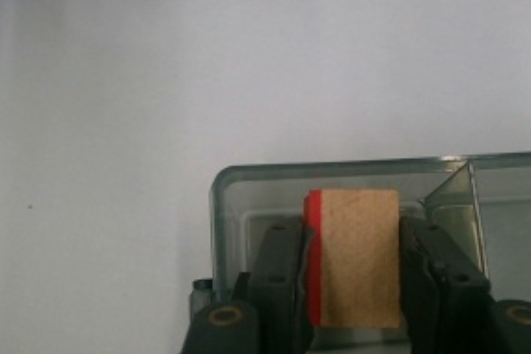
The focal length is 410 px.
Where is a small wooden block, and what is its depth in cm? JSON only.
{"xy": [349, 215], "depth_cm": 8.8}
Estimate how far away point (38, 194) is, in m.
0.14
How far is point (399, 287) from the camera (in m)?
0.09
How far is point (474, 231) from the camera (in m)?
0.10
